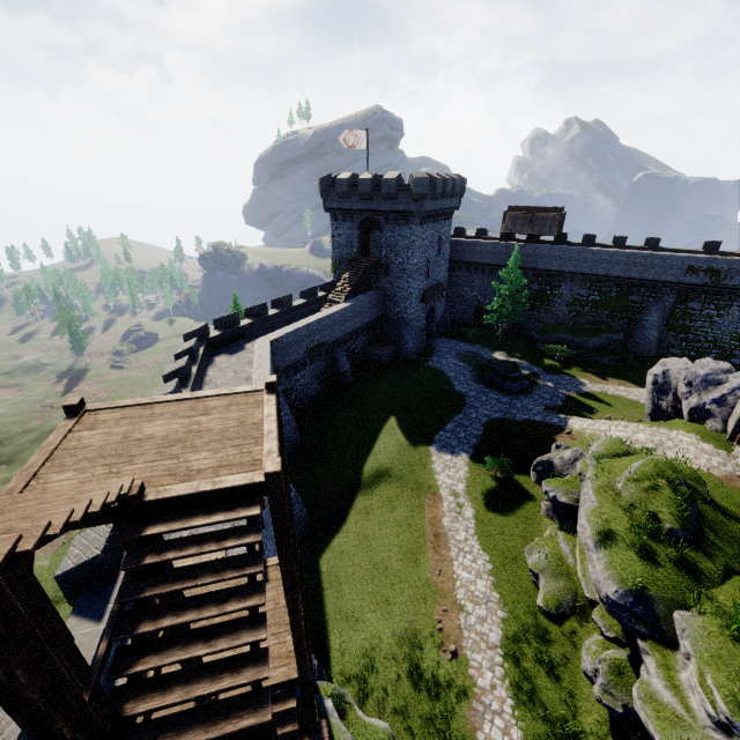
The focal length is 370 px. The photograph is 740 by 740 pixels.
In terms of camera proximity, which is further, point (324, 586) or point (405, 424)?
point (405, 424)

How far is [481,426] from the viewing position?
27453mm

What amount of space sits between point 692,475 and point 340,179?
111 ft

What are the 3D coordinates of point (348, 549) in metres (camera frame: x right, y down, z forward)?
(-1.19, 9.98, 20.53)

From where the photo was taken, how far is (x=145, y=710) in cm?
414

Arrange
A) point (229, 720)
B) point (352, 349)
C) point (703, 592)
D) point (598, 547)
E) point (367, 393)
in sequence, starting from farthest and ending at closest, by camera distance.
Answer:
1. point (352, 349)
2. point (367, 393)
3. point (598, 547)
4. point (703, 592)
5. point (229, 720)

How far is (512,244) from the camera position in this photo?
1688 inches

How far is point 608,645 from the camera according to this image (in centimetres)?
1321

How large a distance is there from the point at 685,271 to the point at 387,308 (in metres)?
29.0

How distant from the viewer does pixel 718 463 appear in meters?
18.4

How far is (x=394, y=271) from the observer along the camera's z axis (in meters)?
36.9

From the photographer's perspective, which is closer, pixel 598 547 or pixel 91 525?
pixel 91 525

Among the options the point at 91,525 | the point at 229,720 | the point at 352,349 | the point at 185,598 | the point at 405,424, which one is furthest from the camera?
the point at 352,349

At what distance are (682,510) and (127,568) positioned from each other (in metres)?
17.5

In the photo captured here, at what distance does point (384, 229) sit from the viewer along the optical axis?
1406 inches

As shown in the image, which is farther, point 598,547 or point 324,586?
point 324,586

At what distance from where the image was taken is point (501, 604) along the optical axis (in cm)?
1590

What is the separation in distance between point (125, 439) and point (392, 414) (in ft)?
78.0

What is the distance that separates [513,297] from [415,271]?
422 inches

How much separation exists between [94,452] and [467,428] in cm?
2433

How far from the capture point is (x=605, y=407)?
2984 cm

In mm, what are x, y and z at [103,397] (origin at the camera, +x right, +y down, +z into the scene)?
(-54023, 5508, 75000)

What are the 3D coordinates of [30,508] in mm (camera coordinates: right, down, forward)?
(-3769, 1535, 4109)
